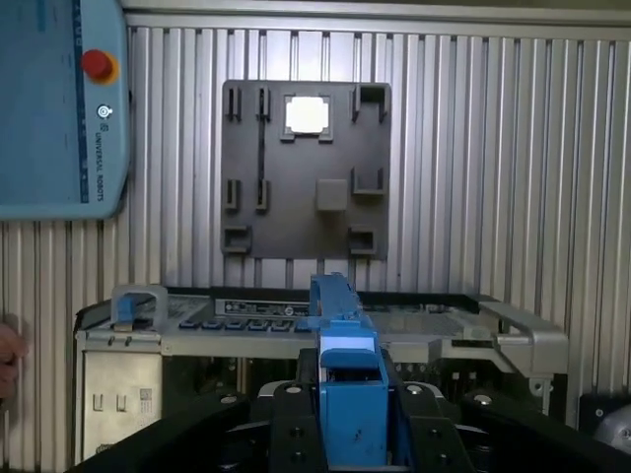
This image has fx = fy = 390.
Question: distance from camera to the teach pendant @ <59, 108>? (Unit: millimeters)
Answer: 447 mm

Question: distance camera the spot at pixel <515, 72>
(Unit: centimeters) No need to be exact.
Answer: 48 cm

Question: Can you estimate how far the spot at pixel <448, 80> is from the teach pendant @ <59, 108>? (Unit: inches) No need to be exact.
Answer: 18 in

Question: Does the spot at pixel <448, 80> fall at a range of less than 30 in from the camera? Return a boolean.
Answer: true

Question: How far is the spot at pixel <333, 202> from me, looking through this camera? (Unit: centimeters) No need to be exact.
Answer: 34 cm

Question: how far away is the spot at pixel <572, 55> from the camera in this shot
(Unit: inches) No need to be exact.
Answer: 19 in

